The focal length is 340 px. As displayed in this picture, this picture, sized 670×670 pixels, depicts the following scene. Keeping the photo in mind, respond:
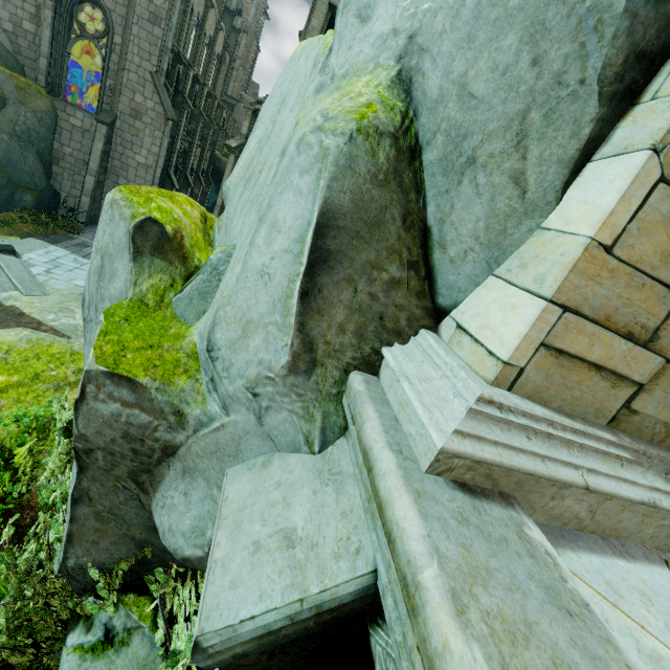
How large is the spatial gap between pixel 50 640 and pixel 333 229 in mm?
5747

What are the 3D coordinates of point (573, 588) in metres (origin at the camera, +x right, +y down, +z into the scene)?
(0.85, 0.90, 1.19)

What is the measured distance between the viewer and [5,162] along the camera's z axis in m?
16.3

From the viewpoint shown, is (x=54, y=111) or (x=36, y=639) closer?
(x=36, y=639)

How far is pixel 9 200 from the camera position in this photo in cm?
1667

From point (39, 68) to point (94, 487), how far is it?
24.9 m

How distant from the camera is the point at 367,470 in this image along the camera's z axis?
1484mm

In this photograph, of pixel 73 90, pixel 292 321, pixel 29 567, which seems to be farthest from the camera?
pixel 73 90

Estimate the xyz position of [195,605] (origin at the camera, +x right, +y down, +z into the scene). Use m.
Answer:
(-1.15, 2.22, 2.75)

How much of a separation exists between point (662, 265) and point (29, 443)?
837 cm

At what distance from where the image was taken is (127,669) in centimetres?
320

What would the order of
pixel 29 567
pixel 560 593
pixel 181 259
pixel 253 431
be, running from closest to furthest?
pixel 560 593, pixel 253 431, pixel 181 259, pixel 29 567

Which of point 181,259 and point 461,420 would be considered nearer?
point 461,420

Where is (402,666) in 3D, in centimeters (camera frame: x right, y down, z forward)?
(21, 102, 103)

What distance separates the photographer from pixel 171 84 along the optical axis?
25859 mm

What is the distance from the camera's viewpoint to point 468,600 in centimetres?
97

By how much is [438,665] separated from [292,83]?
4.50 metres

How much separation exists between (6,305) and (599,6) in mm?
15238

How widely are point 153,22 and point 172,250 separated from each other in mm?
22721

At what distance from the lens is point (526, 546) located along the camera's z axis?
128cm

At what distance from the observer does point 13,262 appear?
521 inches

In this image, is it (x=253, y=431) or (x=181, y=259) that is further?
(x=181, y=259)

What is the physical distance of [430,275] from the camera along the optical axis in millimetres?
2236
